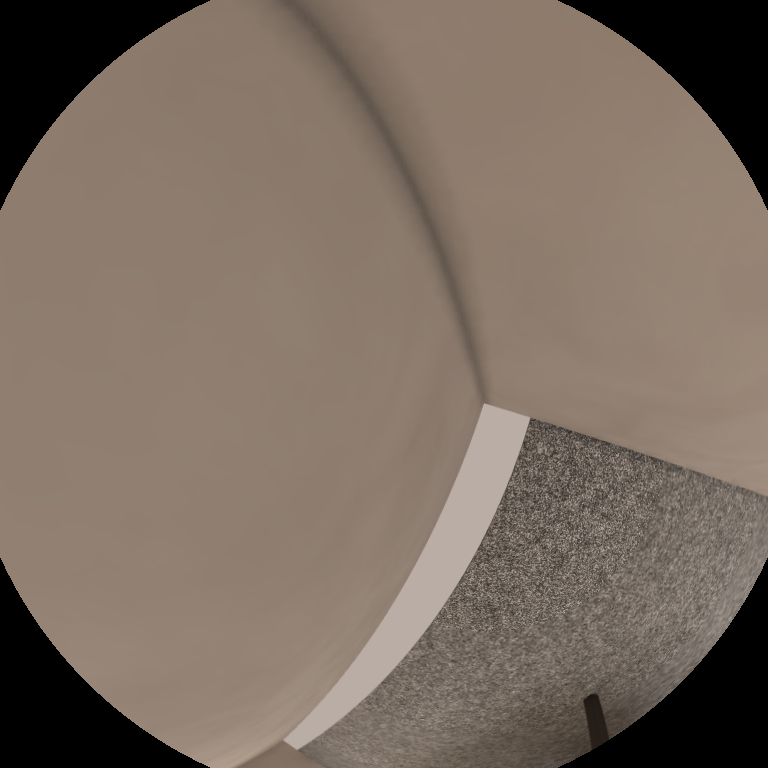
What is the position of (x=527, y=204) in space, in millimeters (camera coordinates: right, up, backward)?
(115, 144, -144)

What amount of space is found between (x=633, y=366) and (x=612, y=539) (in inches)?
33.38

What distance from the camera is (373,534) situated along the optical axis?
1.050 feet

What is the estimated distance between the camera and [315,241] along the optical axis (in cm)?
12.1

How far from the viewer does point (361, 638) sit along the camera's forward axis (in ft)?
1.97

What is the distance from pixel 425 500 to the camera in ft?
1.77

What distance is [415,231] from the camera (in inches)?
7.94

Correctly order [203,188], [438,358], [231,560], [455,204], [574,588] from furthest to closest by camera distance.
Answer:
[574,588], [438,358], [455,204], [231,560], [203,188]

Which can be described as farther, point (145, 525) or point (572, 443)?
point (572, 443)

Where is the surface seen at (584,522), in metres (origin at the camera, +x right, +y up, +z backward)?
(0.746, -0.515, -0.635)

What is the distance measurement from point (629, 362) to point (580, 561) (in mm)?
869

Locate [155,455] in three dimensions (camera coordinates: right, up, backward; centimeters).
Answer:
(-9.9, -3.1, -7.5)

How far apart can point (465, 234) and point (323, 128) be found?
0.553 feet

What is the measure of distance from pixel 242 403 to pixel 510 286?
0.29 meters

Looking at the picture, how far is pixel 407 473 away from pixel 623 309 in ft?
1.18

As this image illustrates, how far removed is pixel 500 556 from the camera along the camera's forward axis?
736 mm

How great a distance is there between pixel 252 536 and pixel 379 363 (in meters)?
0.17

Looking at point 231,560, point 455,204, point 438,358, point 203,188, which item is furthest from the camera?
point 438,358

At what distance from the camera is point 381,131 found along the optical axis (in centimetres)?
12.2

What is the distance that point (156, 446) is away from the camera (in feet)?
0.25

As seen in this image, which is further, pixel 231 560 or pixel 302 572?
pixel 302 572

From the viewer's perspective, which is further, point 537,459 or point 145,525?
point 537,459

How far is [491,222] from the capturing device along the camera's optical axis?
0.18 m
